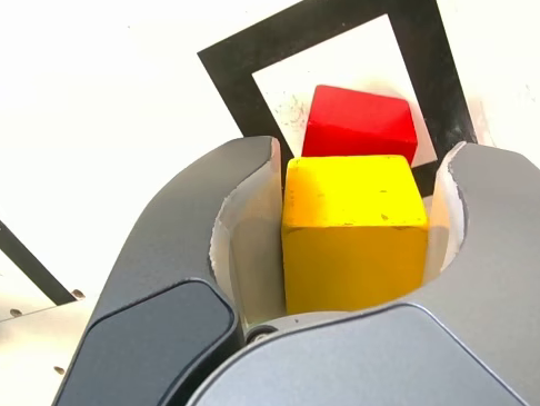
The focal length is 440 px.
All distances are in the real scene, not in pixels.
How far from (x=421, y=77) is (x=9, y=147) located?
0.21 metres

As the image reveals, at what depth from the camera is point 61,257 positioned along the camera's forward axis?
10.99 inches

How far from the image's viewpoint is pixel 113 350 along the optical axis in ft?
0.22

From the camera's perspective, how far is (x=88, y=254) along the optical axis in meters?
0.27

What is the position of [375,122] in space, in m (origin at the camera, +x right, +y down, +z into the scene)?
(0.039, -0.030, 0.160)

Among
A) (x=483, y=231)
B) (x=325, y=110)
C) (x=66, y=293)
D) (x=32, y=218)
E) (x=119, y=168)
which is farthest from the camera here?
(x=66, y=293)

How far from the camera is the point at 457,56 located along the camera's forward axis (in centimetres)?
17.0

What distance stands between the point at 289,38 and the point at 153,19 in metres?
0.06

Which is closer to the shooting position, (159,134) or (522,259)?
(522,259)

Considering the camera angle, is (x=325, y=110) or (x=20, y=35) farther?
(x=20, y=35)

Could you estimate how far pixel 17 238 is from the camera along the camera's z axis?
27.6 cm

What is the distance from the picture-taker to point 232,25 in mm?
178

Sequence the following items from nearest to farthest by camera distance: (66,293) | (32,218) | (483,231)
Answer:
(483,231) < (32,218) < (66,293)

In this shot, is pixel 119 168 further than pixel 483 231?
Yes

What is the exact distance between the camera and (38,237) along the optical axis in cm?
27.2

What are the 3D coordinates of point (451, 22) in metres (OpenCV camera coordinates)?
(0.071, -0.070, 0.163)

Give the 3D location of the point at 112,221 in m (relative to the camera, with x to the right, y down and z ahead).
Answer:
(-0.091, 0.011, 0.253)

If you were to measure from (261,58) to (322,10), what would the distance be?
32mm

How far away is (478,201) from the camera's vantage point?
79mm

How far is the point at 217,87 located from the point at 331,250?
0.11 m

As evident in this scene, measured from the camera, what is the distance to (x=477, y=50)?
167 mm

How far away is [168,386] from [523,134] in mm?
183

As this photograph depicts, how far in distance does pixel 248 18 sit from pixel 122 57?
2.43 inches
